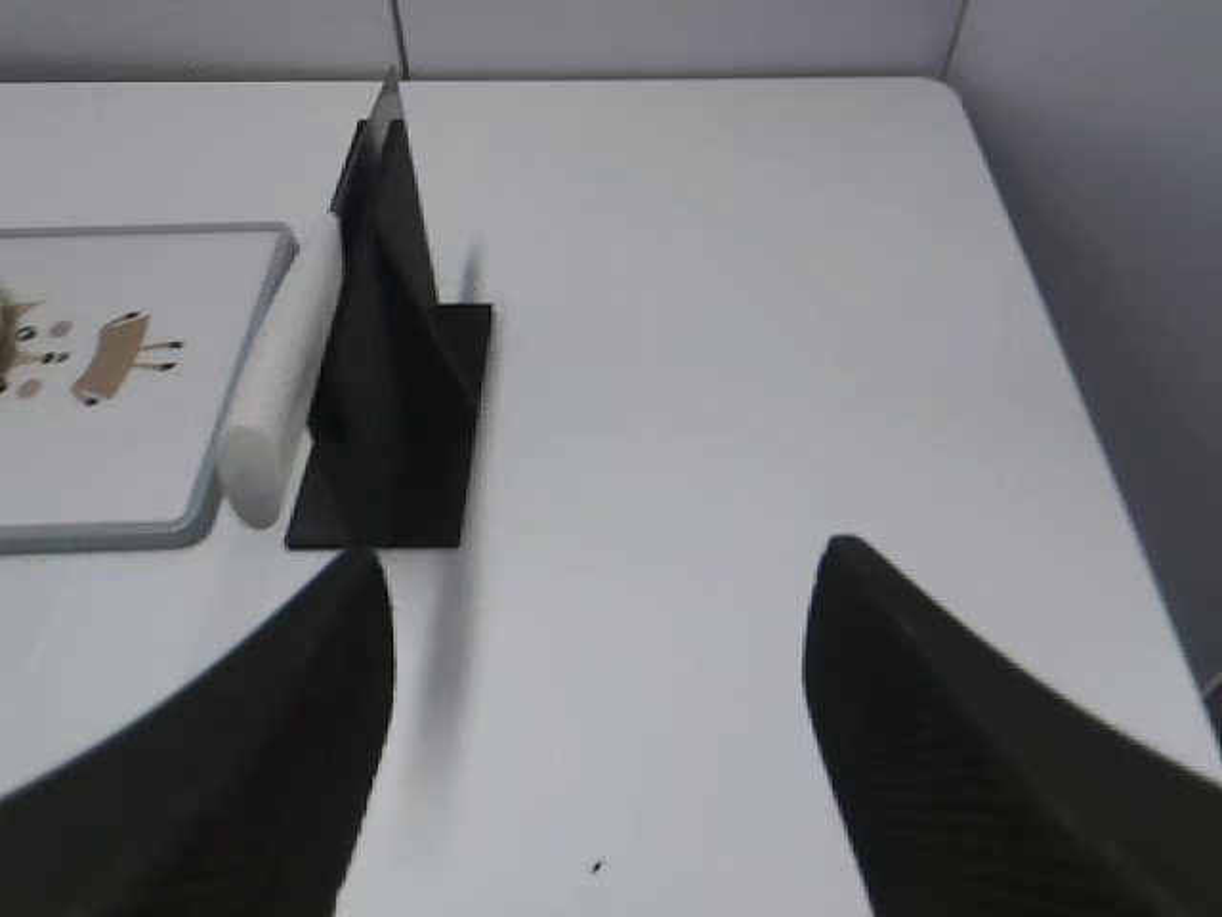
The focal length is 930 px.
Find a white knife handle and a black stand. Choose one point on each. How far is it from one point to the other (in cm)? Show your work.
White knife handle: at (273, 396), depth: about 28.2 cm
Black stand: at (401, 383), depth: about 42.7 cm
Difference across the image: about 1.2 cm
Depth difference = 42.7 - 28.2 = 14.5 cm
Distance = sqrt(difference across the image^2 + depth difference^2) = sqrt(1.2^2 + 14.5^2) = 14.5 cm
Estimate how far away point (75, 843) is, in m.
0.062
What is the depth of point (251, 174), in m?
0.597
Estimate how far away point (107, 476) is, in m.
0.441
